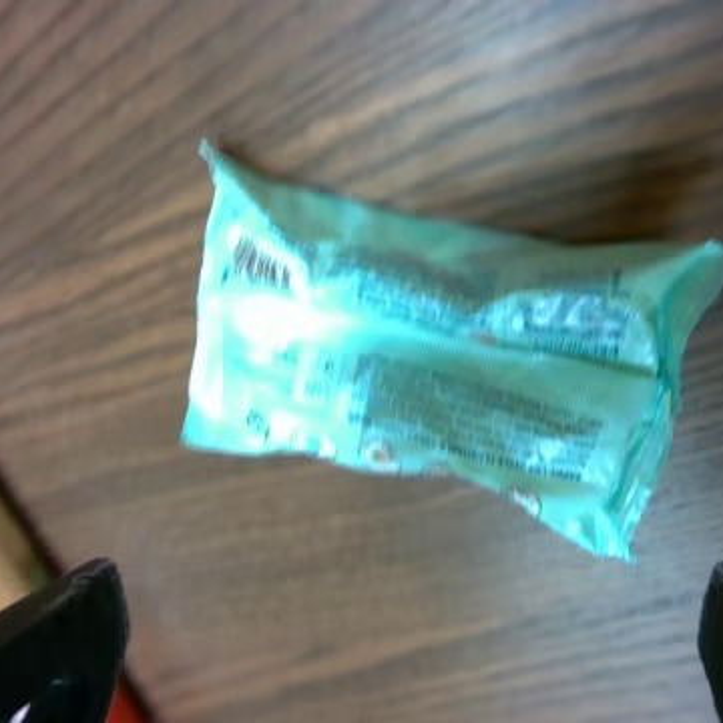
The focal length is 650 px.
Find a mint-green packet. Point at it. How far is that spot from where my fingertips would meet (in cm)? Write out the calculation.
Where the fingertips would meet: pixel (408, 597), depth ≈ 9.5 cm
Mint-green packet: pixel (426, 348), depth ≈ 15.5 cm
Ahead = object depth - fingertip depth = 15.5 - 9.5 = 6.0 cm
Right of the fingertips ≈ 0.4 cm
Down from the fingertips ≈ -3.7 cm
Total distance = sqrt(ahead^2 + right^2 + down^2) = sqrt(6.0^2 + 0.4^2 + (-3.7)^2) = 7.1 cm
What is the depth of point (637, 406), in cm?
14.3
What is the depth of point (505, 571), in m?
0.206
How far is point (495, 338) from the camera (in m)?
0.148
